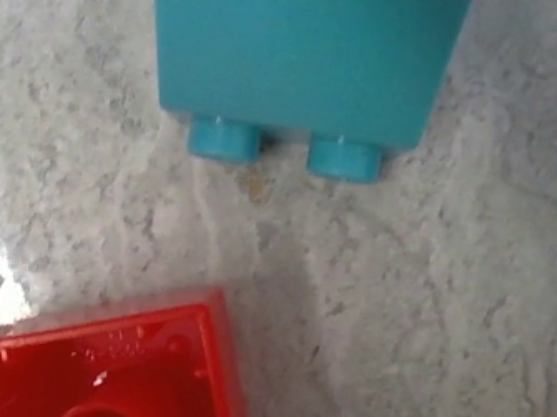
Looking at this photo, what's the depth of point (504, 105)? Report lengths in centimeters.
9.4 cm
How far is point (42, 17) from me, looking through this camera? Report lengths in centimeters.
9.5 cm
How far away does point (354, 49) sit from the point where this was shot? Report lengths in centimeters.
6.9 cm
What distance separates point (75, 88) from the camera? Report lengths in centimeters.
9.4 cm
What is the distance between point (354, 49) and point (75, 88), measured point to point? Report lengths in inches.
1.8 in
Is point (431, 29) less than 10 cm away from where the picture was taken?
Yes
